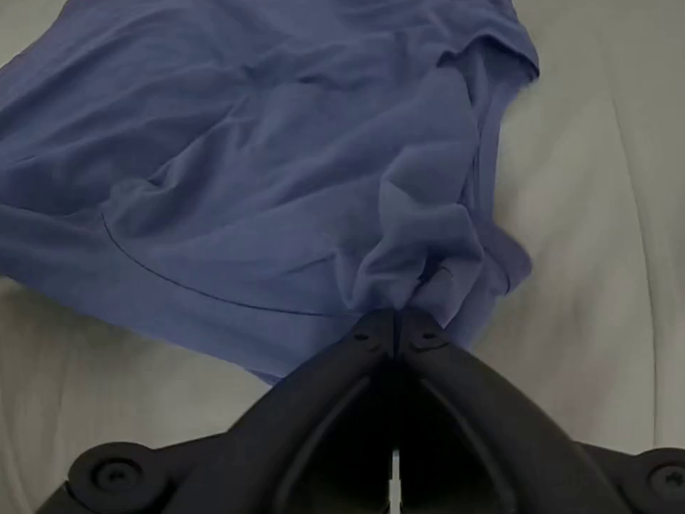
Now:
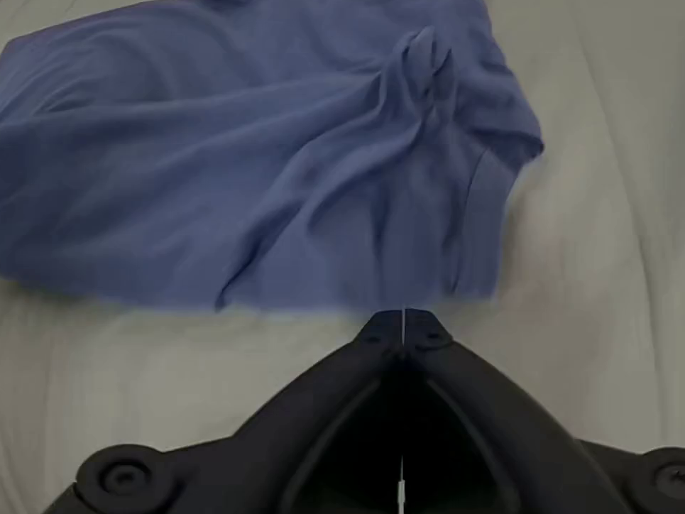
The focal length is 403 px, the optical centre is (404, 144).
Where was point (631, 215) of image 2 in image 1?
[645, 264]
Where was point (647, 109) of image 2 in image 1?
[669, 160]
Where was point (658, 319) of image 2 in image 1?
[662, 366]
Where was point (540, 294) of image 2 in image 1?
[552, 335]
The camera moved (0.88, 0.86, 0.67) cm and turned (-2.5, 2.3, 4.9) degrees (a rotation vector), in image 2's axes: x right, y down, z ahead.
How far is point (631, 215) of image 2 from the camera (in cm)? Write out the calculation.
Same point in image 1: (645, 264)
Lens distortion: too large to triangulate
Estimated depth ≈ 19.6 cm
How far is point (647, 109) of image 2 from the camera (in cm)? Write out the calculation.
Same point in image 1: (669, 160)
Lens distortion: too large to triangulate
Estimated depth ≈ 23.9 cm
